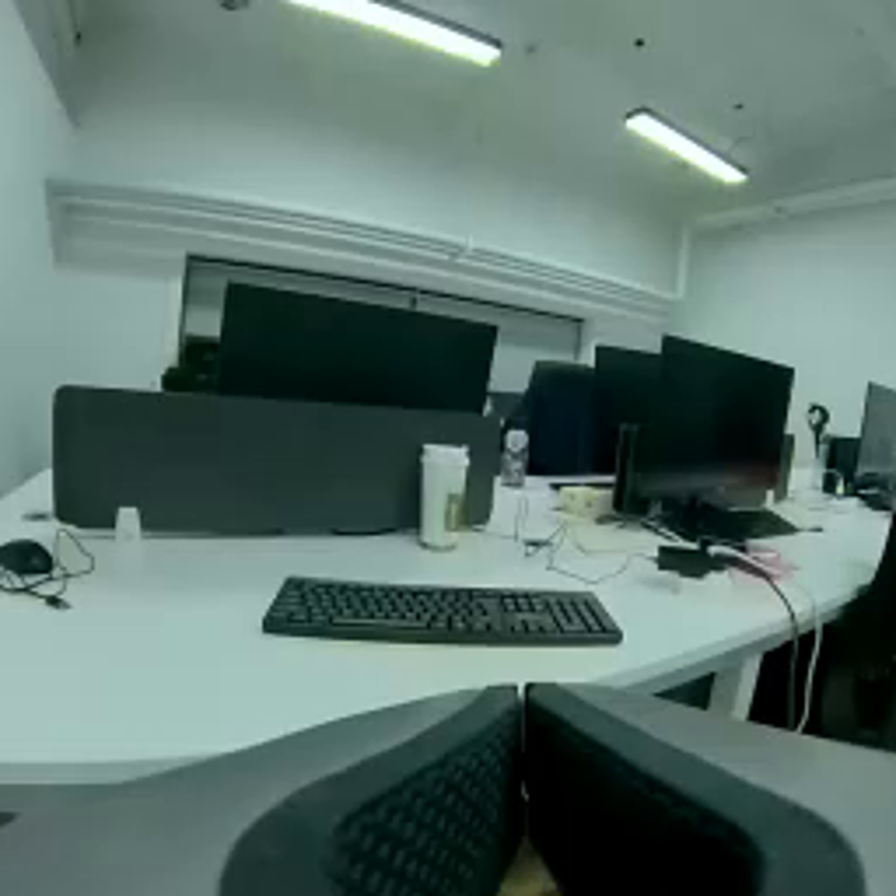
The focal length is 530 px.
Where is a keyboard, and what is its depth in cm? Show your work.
Position in the image: (439, 610)
Opposite edges: (271, 606), (614, 624)
Size in the image = √((614 − 271)² + (624 − 606)²) = 343 px
Actual size ≈ 44.9 cm
Depth = focal length × actual size / size in the image = 530 × 44.9 / 343 = 69.4 cm
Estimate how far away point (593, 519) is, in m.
1.362
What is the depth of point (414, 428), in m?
1.048
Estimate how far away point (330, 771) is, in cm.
7.0
